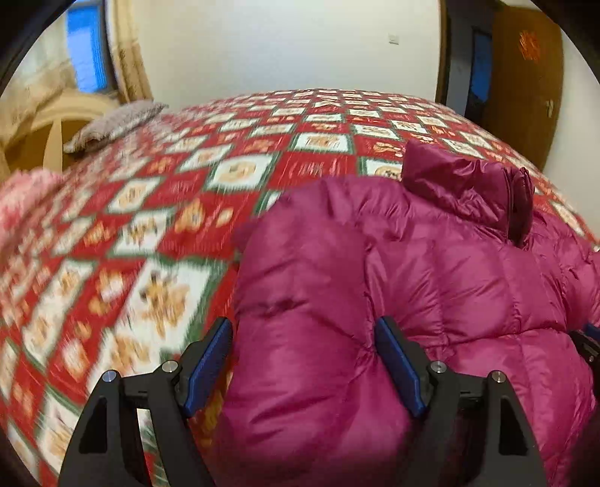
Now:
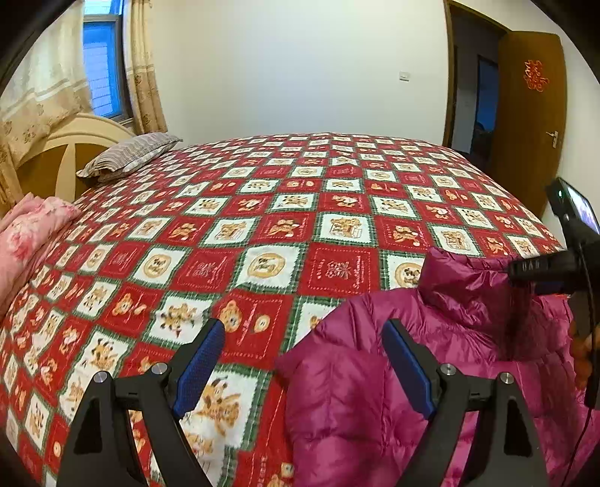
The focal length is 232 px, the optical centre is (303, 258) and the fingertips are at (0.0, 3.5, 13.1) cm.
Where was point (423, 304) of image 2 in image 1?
[408, 191]
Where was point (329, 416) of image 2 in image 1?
[293, 284]
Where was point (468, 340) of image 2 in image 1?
[467, 229]
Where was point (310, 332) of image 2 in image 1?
[274, 204]
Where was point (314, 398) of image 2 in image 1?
[274, 260]
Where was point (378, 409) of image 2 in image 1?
[359, 294]
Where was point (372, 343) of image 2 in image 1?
[348, 218]
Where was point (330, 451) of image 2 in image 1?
[293, 334]
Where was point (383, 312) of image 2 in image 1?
[361, 190]
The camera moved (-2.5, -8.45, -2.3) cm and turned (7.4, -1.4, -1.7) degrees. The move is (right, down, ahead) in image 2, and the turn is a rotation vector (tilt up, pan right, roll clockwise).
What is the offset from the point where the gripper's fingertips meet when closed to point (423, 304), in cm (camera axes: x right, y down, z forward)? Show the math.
Same point in image 1: (408, 191)
Lens distortion: too large to triangulate
Estimated depth ~ 22.7 cm
Right of the camera ~ 13.2 cm
Down from the camera ~ 5.1 cm
From the fingertips = (right, down, depth) - fingertips = (13.2, 5.1, 22.7) - (0.0, 3.5, 13.1) = (13.2, 1.6, 9.6) cm
Between the fingers? no
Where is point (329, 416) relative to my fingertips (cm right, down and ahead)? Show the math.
Same point in image 1: (293, 284)
Lens distortion: too large to triangulate
Estimated depth ~ 13.2 cm
Right of the camera ~ 1.8 cm
Down from the camera ~ 10.9 cm
From the fingertips = (right, down, depth) - fingertips = (1.8, 10.9, 13.2) - (0.0, 3.5, 13.1) = (1.8, 7.4, 0.1) cm
Between the fingers? no
